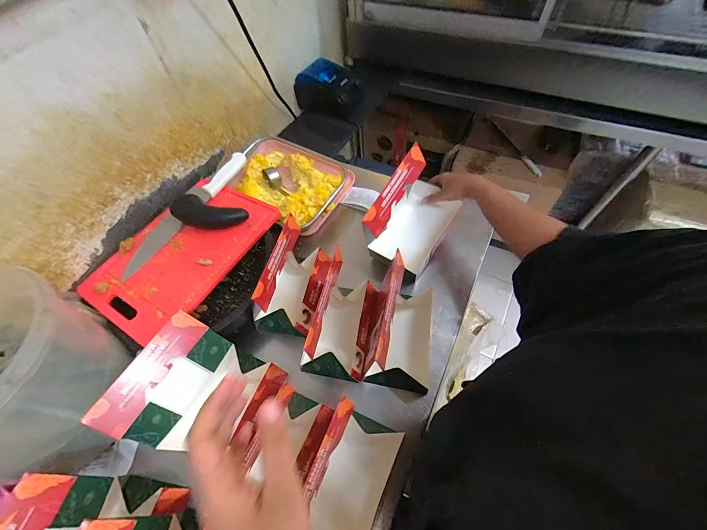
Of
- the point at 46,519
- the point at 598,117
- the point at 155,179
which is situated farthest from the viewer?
the point at 598,117

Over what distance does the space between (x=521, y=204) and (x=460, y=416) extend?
107.2cm

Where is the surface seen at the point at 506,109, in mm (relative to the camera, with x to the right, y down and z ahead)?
(477, -487, 931)

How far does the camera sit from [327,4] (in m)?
0.807

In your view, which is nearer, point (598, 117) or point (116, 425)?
point (116, 425)

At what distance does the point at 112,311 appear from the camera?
1.762 feet

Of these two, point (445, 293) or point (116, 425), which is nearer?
point (116, 425)

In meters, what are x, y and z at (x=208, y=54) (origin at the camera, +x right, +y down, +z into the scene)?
(-0.297, -0.429, 0.609)

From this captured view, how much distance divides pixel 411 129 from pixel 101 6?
1022 millimetres

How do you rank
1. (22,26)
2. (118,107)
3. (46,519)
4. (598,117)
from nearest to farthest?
(46,519) < (22,26) < (118,107) < (598,117)

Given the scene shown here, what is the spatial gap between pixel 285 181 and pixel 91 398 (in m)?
0.562

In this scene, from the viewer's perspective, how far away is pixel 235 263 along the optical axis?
57.7 centimetres

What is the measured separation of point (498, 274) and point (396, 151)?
0.764 meters

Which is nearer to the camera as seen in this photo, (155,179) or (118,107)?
(118,107)

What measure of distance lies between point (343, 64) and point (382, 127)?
358mm

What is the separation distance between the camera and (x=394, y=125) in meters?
1.254

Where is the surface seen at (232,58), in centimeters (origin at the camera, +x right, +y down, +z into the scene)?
(-26.6, -45.4, 65.7)

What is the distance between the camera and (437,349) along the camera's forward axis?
53.5 cm

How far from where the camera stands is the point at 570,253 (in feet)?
1.246

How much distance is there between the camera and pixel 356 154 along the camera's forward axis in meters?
1.249

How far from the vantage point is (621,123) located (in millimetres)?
794

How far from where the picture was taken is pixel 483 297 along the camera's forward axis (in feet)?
4.733

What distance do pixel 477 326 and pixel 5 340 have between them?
3.184ft
